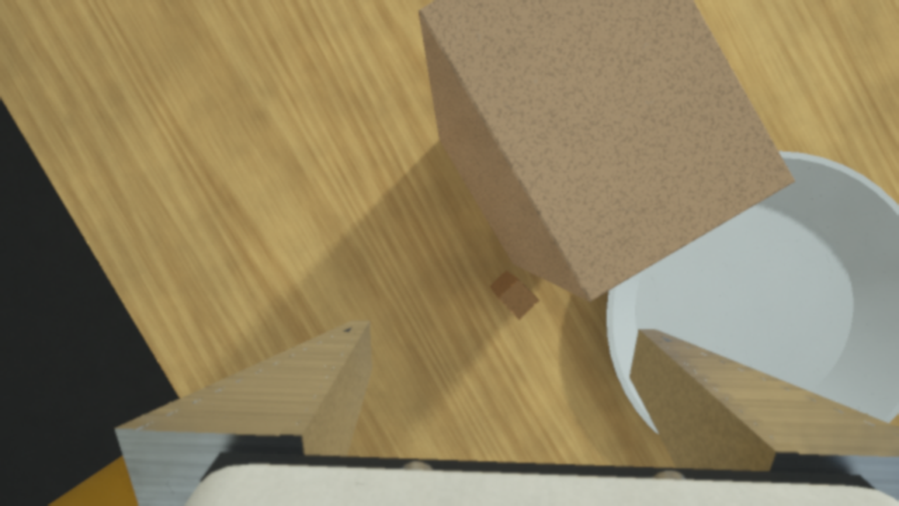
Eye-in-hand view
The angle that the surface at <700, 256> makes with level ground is 0 deg.
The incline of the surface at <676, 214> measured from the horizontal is 0 deg.
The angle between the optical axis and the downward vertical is 3 deg.
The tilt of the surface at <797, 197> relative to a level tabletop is 43 deg.
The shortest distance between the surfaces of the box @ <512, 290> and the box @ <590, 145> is 0.3 in.
